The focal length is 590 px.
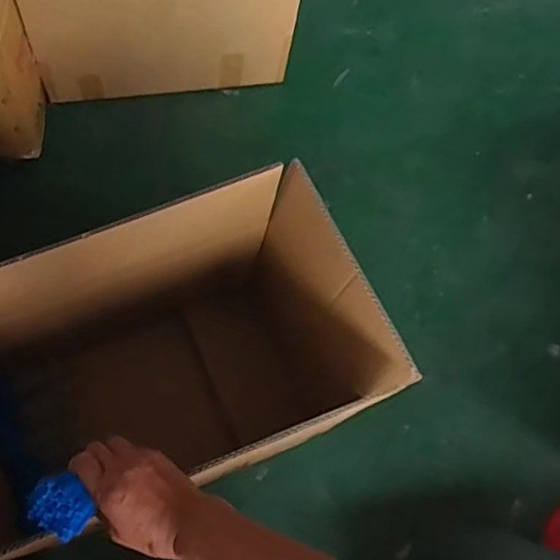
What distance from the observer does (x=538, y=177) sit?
132.1 centimetres

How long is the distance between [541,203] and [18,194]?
3.535 ft

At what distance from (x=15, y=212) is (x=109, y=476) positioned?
0.873 metres

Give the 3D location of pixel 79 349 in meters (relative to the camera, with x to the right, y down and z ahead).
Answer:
(-0.362, 0.126, 1.009)

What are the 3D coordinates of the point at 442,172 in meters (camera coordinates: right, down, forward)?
(0.323, -0.221, 1.315)

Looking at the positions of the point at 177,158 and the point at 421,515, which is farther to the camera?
the point at 177,158

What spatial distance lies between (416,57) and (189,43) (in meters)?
0.544

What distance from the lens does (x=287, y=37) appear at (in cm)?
119.6

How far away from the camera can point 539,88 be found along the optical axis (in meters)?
1.419

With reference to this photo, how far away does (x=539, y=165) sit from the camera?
1.331 metres

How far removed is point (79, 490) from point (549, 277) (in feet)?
3.306

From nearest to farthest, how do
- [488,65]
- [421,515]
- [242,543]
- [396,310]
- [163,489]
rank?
[242,543] < [163,489] < [421,515] < [396,310] < [488,65]

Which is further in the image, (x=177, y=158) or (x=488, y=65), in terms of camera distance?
(x=488, y=65)

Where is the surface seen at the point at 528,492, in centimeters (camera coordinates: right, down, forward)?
(40.4, 35.9, 107.9)

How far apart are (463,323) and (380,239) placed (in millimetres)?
222

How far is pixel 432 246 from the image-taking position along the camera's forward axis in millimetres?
1243

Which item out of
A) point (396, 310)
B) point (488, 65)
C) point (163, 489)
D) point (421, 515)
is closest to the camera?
point (163, 489)

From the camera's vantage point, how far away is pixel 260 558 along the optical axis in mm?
446

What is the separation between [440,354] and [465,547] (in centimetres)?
34.0

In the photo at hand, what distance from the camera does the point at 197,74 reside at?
1246mm

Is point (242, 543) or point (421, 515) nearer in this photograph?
point (242, 543)

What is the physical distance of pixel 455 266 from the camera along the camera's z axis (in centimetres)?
123.0

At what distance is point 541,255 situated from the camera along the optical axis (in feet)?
4.112
